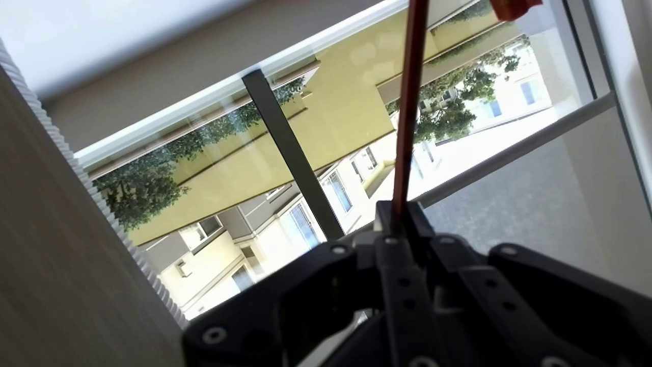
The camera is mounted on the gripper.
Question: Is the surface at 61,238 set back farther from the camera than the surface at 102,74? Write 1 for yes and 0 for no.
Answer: 0

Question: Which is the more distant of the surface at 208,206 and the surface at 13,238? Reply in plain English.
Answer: The surface at 208,206 lies farther out.

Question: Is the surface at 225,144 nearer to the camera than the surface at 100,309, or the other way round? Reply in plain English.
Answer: The surface at 100,309, it seems.

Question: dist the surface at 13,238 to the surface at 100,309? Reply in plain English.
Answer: About 44 mm, straight-line.

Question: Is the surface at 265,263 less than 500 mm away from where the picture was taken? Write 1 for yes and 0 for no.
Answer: 0

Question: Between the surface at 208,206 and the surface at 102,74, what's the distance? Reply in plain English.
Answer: I'd say 412 mm.

